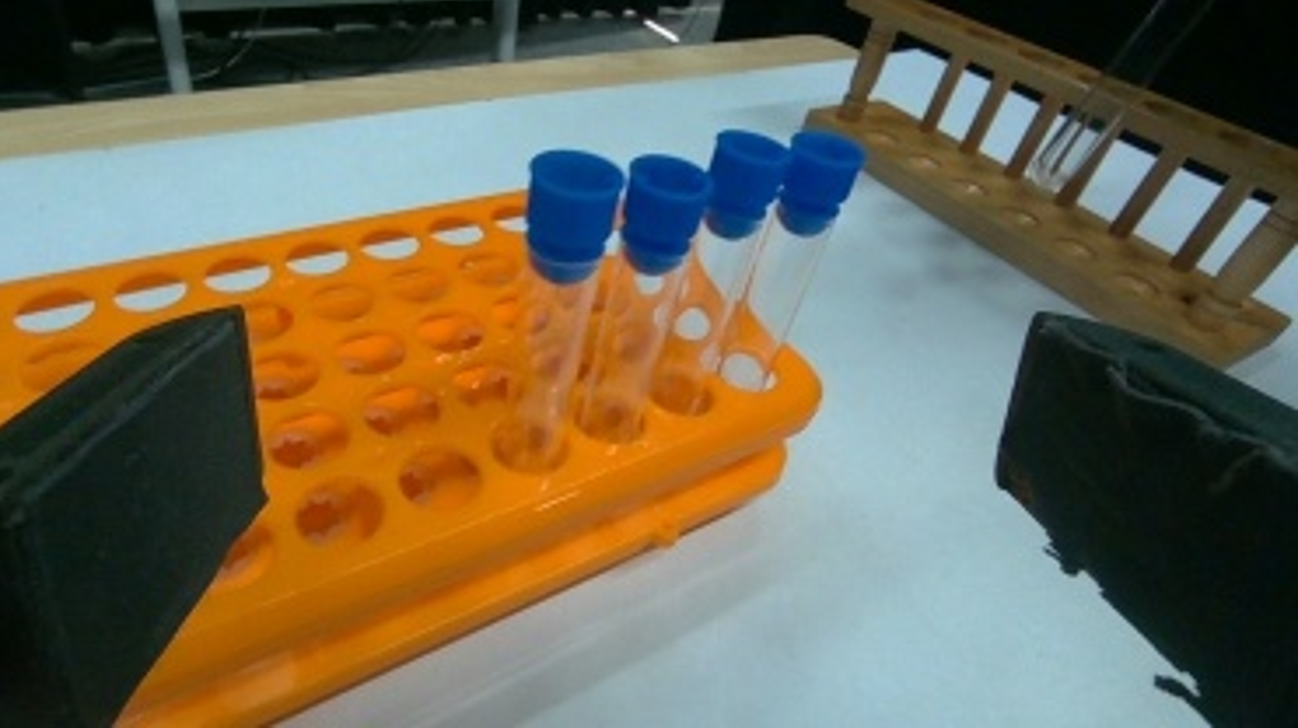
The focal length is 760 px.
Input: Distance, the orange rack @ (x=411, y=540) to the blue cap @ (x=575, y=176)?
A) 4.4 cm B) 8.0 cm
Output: B
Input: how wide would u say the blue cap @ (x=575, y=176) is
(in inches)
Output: 0.6 in
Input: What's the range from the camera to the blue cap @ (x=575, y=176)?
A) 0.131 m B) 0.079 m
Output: A
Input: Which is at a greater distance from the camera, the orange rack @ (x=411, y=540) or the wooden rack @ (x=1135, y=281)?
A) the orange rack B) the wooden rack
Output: B
